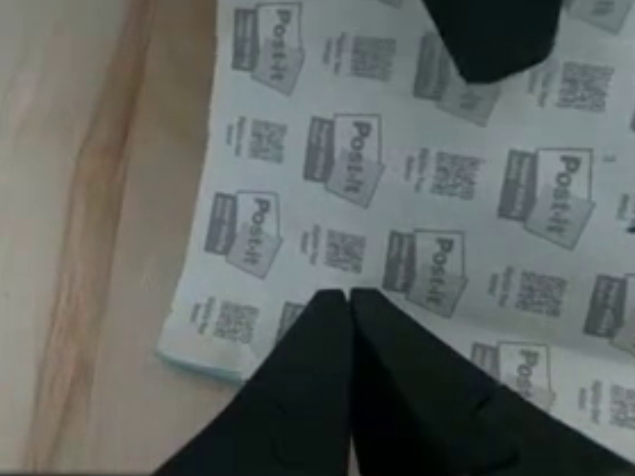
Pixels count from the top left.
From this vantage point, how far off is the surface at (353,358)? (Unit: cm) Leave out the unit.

8.9

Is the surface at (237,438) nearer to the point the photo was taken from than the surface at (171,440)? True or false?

True

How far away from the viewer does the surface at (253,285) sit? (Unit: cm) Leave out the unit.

12.6

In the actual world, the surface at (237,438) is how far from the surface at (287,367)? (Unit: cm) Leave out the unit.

1.6

